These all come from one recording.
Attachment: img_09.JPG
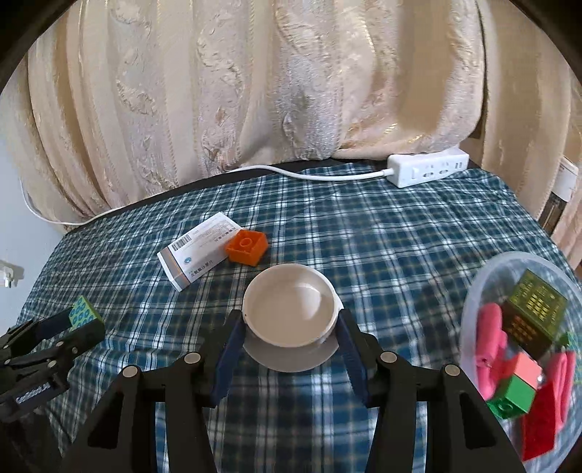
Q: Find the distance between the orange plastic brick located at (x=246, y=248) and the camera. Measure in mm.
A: about 225 mm
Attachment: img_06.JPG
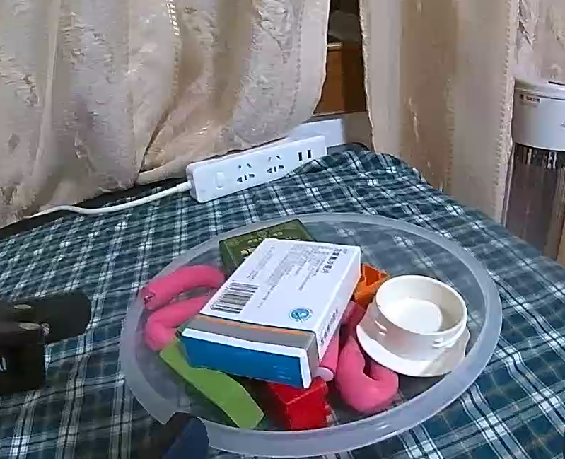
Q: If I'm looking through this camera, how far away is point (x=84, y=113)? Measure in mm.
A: about 495 mm
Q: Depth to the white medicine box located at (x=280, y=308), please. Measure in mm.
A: about 212 mm
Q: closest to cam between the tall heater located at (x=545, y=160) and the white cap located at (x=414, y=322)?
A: the white cap
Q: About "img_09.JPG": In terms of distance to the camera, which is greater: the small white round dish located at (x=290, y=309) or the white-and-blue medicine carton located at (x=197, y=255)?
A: the white-and-blue medicine carton
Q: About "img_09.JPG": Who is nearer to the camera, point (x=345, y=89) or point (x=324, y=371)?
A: point (x=324, y=371)
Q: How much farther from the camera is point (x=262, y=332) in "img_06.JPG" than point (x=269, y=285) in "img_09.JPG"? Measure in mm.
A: 72 mm
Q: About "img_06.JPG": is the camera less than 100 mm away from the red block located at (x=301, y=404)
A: no
